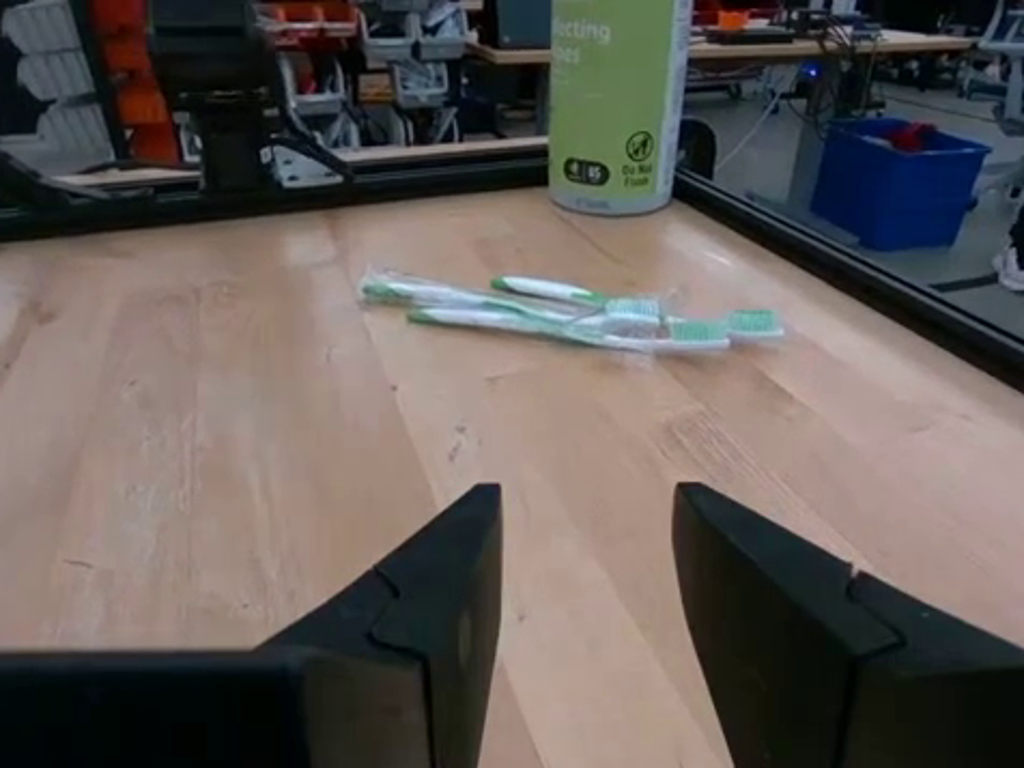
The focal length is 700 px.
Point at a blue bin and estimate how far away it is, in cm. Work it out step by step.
Location: (898, 183)
Edges: (819, 162), (969, 209)
Span in pixels = sqrt((969 - 819)^2 + (209 - 162)^2) = 157 px
Real span ≈ 57.1 cm
Distance from the camera = focal length * real span / span in pixels = 700 * 57.1 / 157 = 254.6 cm
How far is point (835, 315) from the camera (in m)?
0.43
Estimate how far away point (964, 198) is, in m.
2.58
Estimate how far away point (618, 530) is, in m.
0.27
